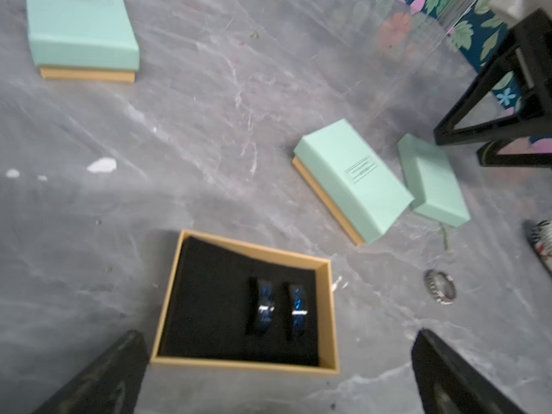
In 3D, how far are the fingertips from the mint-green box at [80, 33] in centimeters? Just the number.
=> 18.0
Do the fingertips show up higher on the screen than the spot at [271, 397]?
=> yes
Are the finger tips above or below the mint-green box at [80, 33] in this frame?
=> below
